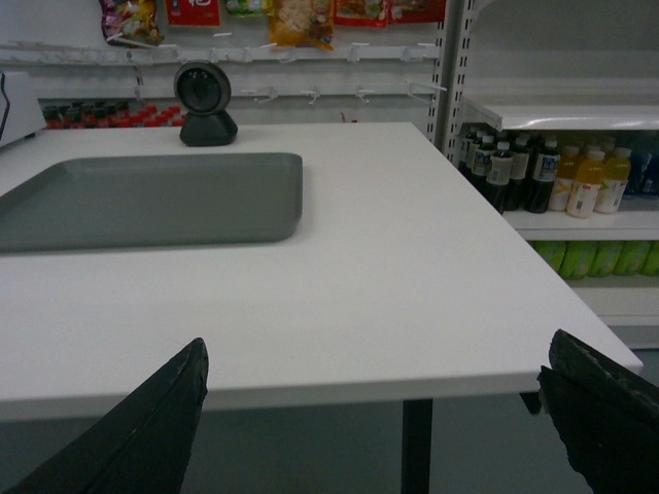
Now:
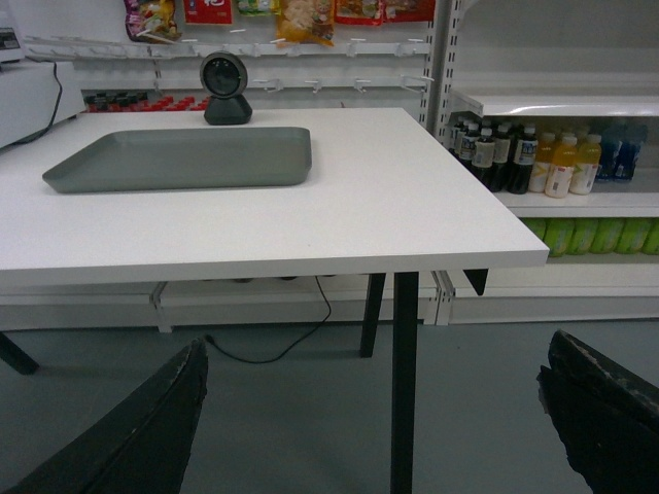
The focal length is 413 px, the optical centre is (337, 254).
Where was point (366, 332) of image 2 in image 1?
hidden
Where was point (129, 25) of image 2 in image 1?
[105, 27]
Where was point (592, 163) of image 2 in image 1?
[620, 179]
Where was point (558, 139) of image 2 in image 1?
[582, 153]
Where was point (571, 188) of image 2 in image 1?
[597, 207]
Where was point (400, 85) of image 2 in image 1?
[406, 93]
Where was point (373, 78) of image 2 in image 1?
[376, 85]
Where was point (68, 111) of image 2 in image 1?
[21, 129]
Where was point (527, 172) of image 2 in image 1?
[548, 189]
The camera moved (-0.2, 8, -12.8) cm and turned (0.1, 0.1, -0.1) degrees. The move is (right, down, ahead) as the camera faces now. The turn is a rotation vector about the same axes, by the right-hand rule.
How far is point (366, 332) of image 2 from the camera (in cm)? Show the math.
Same point in image 1: hidden, so can't triangulate
Depth ~ 120.9 cm
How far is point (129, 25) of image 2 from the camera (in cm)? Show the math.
Same point in image 1: (105, 27)
Lens distortion: small
With the camera's turn undone = (105, 27) rotated by (-0.1, -0.1, 0.1) degrees = (105, 27)
Disparity in x = 105 - 129 = -24 px
Pixels from centre = 105 - 337 = -232 px
Depth = (focal length * move right - pixels from centre * move ahead) / disparity = (413 * (-0.2) - (-232) * (-12.8)) / (-24) = (-82.6 - 2969.6) / (-24) = -3052.2 / (-24) = 127.2 cm
